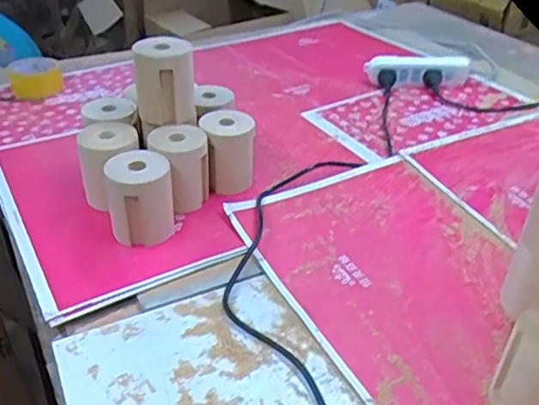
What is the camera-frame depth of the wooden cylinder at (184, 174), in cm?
76.2
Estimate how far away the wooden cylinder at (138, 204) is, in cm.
70.1
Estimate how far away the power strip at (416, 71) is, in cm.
110.4
